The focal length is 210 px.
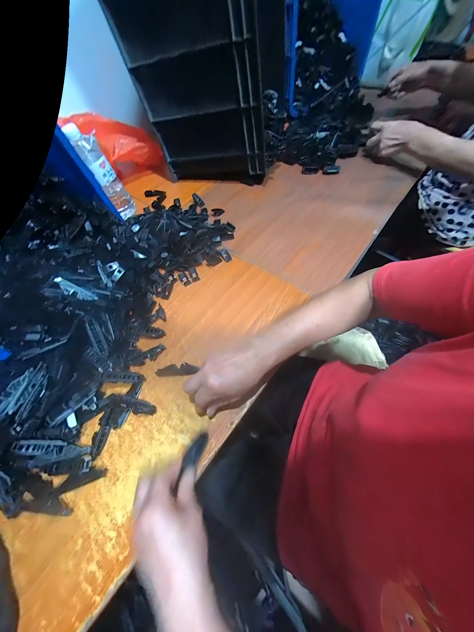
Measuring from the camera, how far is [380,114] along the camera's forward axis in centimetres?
82.7

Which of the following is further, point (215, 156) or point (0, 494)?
point (215, 156)

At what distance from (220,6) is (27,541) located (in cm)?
93.6

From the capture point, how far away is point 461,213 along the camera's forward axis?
2.044ft

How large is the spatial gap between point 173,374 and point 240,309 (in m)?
0.182

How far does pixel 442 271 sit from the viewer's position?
228 millimetres

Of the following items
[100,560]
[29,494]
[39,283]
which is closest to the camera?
[100,560]

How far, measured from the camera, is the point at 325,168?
2.065 ft

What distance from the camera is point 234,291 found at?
1.487ft

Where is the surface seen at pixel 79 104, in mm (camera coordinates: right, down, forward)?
(-587, -788, 769)

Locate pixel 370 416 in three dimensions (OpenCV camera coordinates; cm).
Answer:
(15.8, 11.9, 24.5)

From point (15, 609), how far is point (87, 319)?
38.9 cm

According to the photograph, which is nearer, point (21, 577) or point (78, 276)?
point (21, 577)

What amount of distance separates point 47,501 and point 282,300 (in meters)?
0.500

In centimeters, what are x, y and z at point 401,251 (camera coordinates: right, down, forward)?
(63.7, -25.0, 79.7)

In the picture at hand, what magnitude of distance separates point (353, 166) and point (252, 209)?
14.18 inches

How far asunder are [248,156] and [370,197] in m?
0.362

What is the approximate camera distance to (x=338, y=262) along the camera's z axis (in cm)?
50.8

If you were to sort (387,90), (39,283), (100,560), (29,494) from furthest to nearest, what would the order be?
(387,90) → (39,283) → (29,494) → (100,560)

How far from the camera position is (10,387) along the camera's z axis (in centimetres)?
32.5

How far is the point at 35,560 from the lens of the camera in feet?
0.937

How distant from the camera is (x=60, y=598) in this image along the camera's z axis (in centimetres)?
26.6

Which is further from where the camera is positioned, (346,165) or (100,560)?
(346,165)
